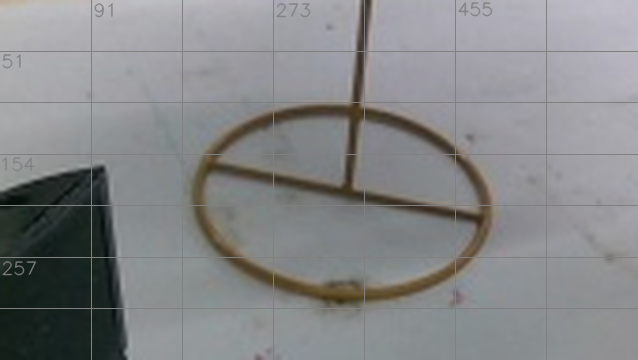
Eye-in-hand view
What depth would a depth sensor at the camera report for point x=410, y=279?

39.0 cm

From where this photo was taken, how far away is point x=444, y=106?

51.3 cm

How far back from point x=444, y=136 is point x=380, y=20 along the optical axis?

11.8 cm

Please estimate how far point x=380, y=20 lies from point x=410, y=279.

26.9 cm

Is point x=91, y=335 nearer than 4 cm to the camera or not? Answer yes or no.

No

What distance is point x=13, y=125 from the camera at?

46.6 cm

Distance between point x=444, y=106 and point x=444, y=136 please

3.7 cm

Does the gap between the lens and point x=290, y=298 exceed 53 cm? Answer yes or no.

No

